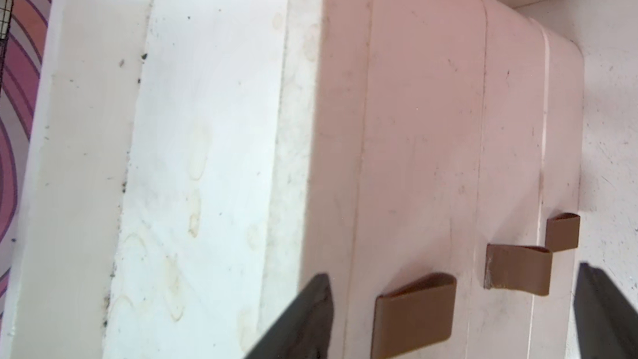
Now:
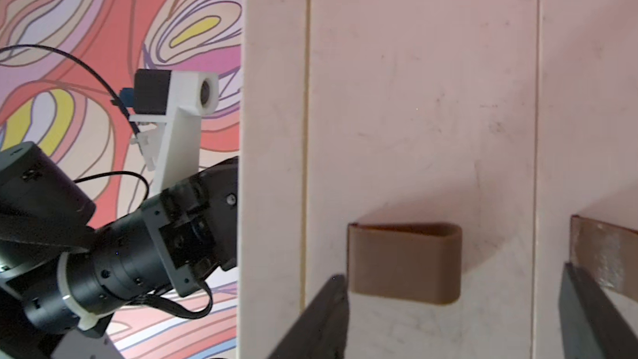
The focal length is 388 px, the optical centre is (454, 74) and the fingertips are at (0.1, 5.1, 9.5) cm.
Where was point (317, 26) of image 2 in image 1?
[371, 115]
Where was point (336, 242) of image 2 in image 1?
[367, 318]
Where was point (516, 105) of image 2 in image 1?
[471, 171]
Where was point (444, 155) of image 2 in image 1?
[435, 217]
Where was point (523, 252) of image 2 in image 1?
[467, 279]
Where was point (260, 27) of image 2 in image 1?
[330, 117]
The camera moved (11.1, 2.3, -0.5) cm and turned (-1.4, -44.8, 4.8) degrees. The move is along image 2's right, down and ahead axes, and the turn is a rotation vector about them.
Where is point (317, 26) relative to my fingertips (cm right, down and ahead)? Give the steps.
Match in image 1: (371, 115)
Lens distortion: small
Corrected for the turn = (371, 115) rotated by (1.4, 44.8, -4.8) degrees = (707, 104)
Shift in x = 707 - 317 = 390 px
Pixels from centre = 707 - 454 = 253 px
Depth = (focal length · move right - pixels from centre · move ahead) / shift = (388 · 11.1 - 253 · (-0.5)) / 390 = (4306.8 - (-126.5)) / 390 = 4433.3 / 390 = 11.4 cm
Right of the camera = (x - centre x) · depth / focal length = (317 - 454) · 11.4 / 388 = -4.0 cm
Down from the camera = (y - centre y) · depth / focal length = (26 - 74) · 11.4 / 388 = -1.4 cm
From the fingertips = (right, down, depth) - fingertips = (-4.0, -1.4, 11.4) - (0.1, 5.1, 9.5) = (-4.1, -6.5, 1.9) cm
Between the fingers? no
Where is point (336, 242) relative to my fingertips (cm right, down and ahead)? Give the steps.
Match in image 1: (367, 318)
Lens distortion: small
Corrected for the turn = (367, 318) rotated by (1.4, 44.8, -4.8) degrees = (723, 339)
Shift in x = 723 - 336 = 387 px
Pixels from centre = 723 - 454 = 269 px
Depth = (focal length · move right - pixels from centre · move ahead) / shift = (388 · 11.1 - 269 · (-0.5)) / 387 = (4306.8 - (-134.5)) / 387 = 4441.3 / 387 = 11.5 cm
Right of the camera ≈ -3.5 cm
Down from the camera ≈ 4.7 cm
From the fingertips = (right, down, depth) - fingertips = (-3.5, 4.7, 11.5) - (0.1, 5.1, 9.5) = (-3.6, -0.4, 2.0) cm
Between the fingers? no
